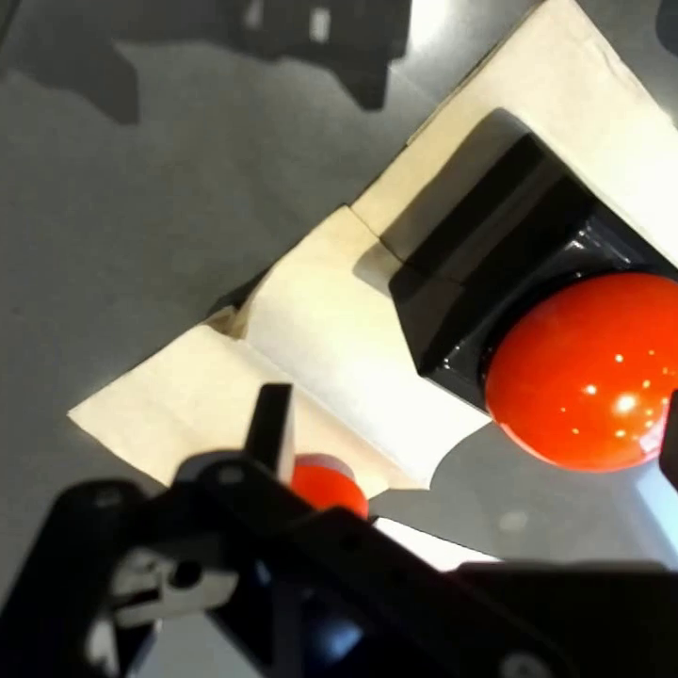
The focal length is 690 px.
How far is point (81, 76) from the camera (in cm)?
26.3
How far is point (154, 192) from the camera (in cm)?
29.3
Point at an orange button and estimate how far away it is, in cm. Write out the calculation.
Position in the image: (611, 345)
Edge pixels: (534, 454), (670, 281)
Span in pixels = sqrt((670 - 534)^2 + (454 - 281)^2) = 220 px
Physical span: about 8.1 cm
Depth = focal length * physical span / span in pixels = 690 * 8.1 / 220 = 25.4 cm
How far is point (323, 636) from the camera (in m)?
0.100
